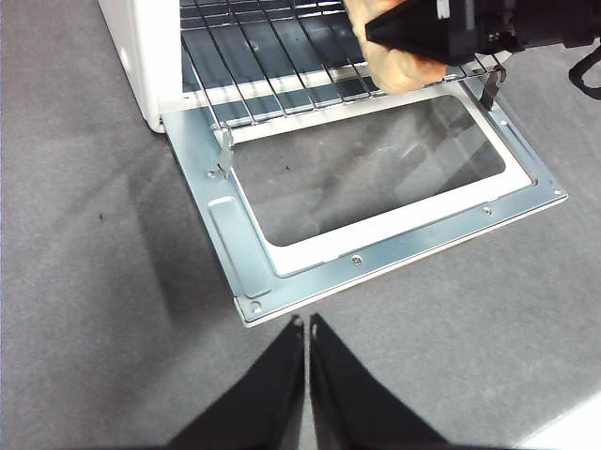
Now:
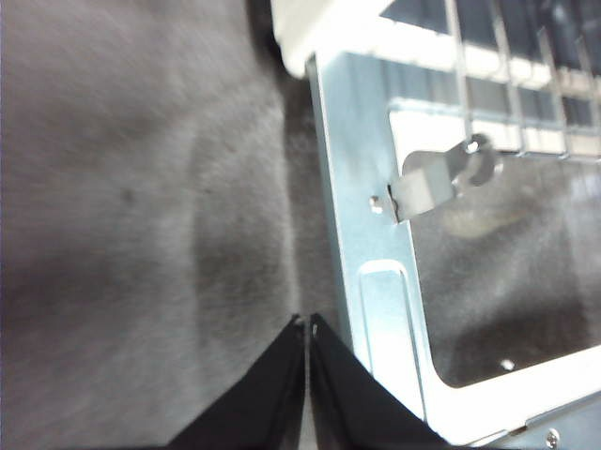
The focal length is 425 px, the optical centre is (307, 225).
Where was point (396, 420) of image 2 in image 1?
on the gripper
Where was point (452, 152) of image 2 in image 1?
[229, 135]
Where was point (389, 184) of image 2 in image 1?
[217, 163]
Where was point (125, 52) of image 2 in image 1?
[83, 155]
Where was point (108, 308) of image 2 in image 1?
[103, 266]
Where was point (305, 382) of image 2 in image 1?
on the gripper
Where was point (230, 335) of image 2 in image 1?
[170, 265]
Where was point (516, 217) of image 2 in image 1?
[352, 162]
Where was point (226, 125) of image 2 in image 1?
[143, 170]
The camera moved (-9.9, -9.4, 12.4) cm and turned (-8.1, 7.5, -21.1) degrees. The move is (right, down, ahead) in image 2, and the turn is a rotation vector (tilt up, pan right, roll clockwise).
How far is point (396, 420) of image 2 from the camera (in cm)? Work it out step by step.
Same point in image 1: it moves with the camera, so can't triangulate
Depth by eye ≈ 7.1 cm
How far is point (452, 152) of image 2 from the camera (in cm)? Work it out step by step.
Same point in image 1: (229, 135)
Lens distortion: small
Without the rotation = (229, 135) rotated by (8.1, -7.5, 21.1) degrees = (219, 33)
Shift in x = 219 − 452 = -233 px
Pixels from centre = 219 − 307 = -88 px
Depth = (focal length × move right − pixels from centre × move ahead) ÷ shift = (425 × (-9.9) − (-88) × 12.4) ÷ (-233) = (-4207.5 − (-1091.2)) ÷ (-233) = -3116.3 ÷ (-233) = 13.4 cm
